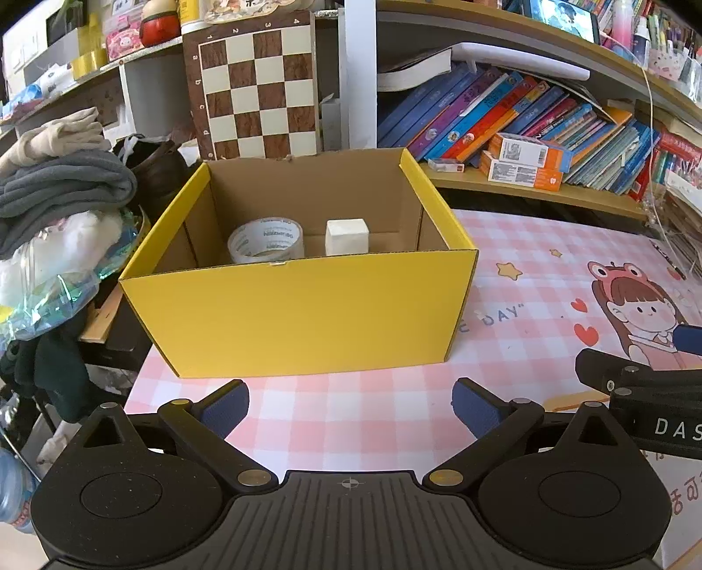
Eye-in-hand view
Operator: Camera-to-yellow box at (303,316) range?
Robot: Estimated at 218 millimeters.
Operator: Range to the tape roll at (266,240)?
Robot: Estimated at 382 millimeters.
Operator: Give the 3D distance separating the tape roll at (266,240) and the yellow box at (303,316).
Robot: Around 197 millimeters, point to point.
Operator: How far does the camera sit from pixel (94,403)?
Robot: It's roughly 273 millimeters from the lens.
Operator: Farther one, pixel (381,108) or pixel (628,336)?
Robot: Pixel (381,108) sits farther back.
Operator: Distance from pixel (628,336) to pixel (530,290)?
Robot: About 146 millimeters apart.
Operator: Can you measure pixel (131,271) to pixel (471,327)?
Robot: My estimate is 298 millimeters.
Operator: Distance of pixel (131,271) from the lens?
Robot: About 190 millimeters from the camera.
